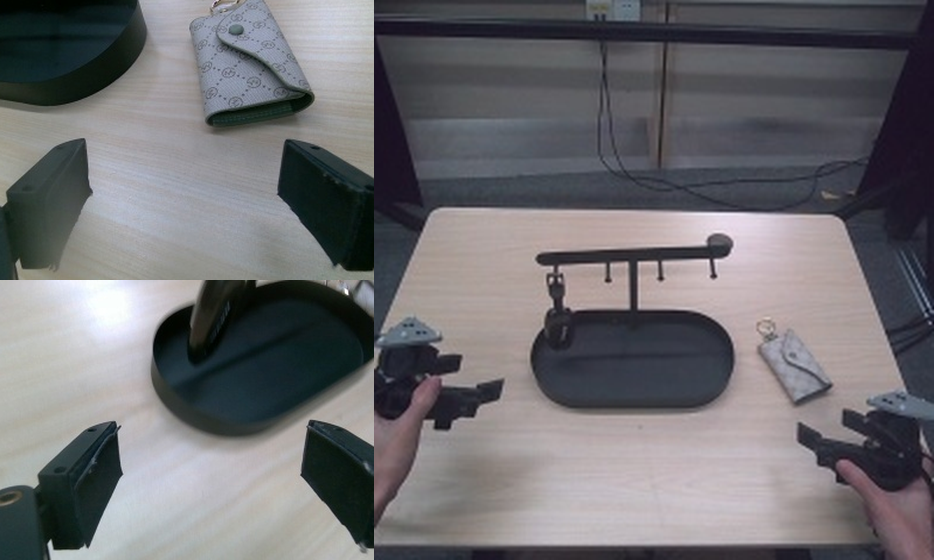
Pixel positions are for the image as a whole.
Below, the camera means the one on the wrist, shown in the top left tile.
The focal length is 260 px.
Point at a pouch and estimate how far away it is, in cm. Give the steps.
Position in the image: (250, 63)
Endpoints: (198, 66), (290, 48)
Size in the image = √((290 - 198)² + (66 - 48)²) = 94 px
Real size ≈ 6.1 cm
Distance = focal length · real size / size in the image = 260 · 6.1 / 94 = 16.9 cm
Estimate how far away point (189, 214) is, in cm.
14.9
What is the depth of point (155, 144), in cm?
18.0
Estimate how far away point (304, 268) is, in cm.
12.2
